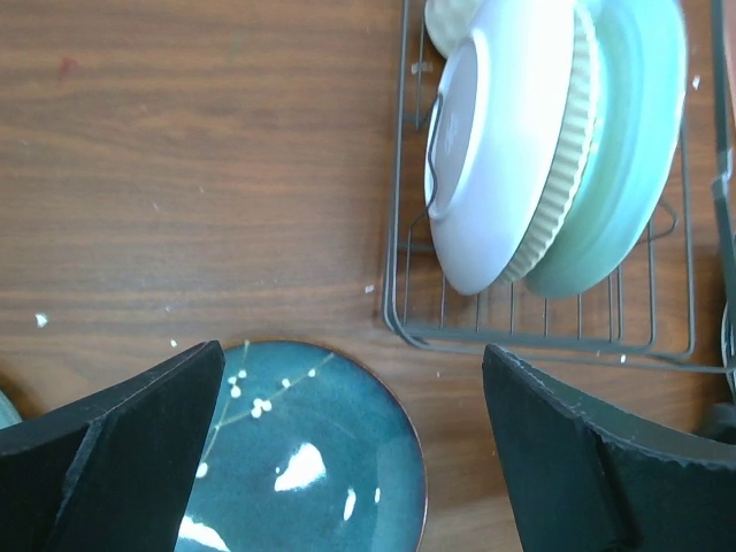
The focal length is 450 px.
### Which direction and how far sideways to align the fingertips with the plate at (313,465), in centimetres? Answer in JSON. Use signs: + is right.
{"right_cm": -4}

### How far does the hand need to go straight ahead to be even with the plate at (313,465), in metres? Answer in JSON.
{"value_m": 0.03}

